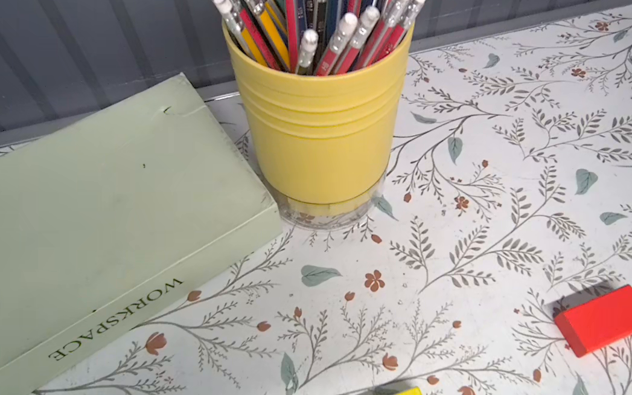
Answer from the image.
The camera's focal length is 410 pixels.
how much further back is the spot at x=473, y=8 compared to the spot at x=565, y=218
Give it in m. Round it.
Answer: 0.16 m
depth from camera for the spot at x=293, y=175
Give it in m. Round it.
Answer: 0.29 m
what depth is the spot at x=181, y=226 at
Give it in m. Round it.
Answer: 0.31 m
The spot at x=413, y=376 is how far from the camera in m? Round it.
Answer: 0.28 m
